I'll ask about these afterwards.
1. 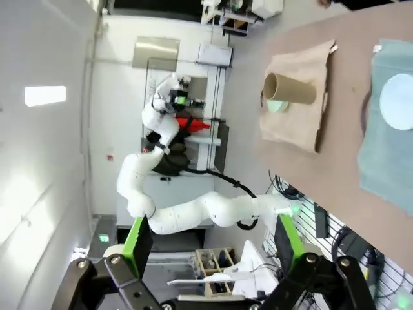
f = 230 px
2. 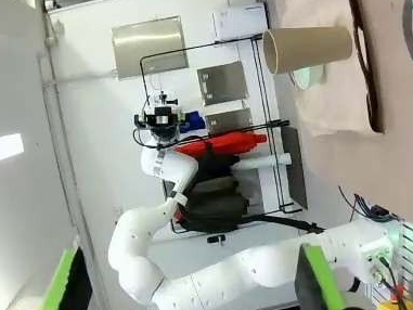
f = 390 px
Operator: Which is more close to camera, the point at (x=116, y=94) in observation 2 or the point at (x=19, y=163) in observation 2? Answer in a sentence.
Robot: The point at (x=19, y=163) in observation 2 is the nearer one.
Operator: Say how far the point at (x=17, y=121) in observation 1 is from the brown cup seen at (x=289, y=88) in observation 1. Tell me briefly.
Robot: Estimated: 7.0 feet.
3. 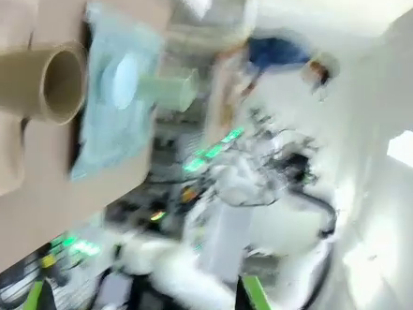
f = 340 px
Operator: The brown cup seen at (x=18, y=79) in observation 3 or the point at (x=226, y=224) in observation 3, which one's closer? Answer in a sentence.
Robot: It's the brown cup seen at (x=18, y=79) in observation 3.
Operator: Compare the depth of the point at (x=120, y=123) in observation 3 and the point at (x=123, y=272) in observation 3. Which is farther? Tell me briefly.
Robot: Looks like the point at (x=123, y=272) in observation 3.
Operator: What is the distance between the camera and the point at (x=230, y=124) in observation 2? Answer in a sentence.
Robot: The depth is 15.0 feet.
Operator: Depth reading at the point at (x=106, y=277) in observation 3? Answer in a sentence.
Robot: The point at (x=106, y=277) in observation 3 sits about 3.7 feet away.
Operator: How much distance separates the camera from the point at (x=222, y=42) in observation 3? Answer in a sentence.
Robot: I'd say 8.7 feet.
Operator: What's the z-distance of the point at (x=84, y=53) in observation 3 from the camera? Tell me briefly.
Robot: Depth: 2.1 feet.
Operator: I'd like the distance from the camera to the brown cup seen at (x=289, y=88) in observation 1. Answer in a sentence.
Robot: The brown cup seen at (x=289, y=88) in observation 1 sits about 2.1 feet away.
